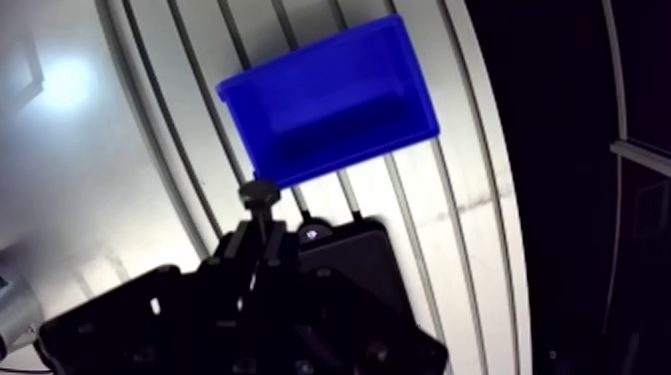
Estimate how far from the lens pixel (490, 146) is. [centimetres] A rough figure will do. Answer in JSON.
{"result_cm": 37}
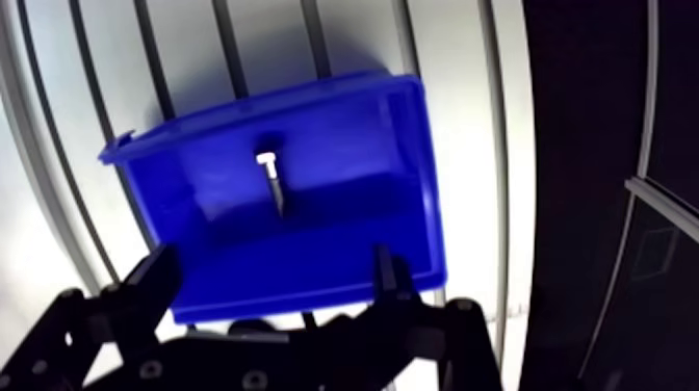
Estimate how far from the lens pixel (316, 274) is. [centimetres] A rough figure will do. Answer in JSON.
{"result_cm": 21}
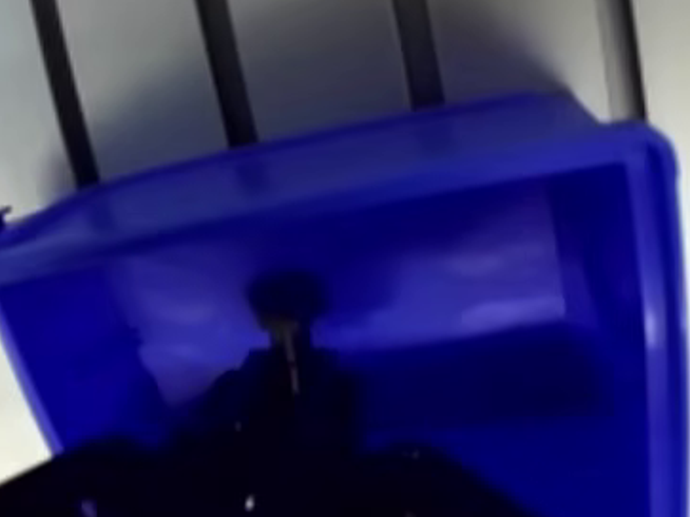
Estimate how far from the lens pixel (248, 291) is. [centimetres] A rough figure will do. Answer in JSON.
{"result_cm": 20}
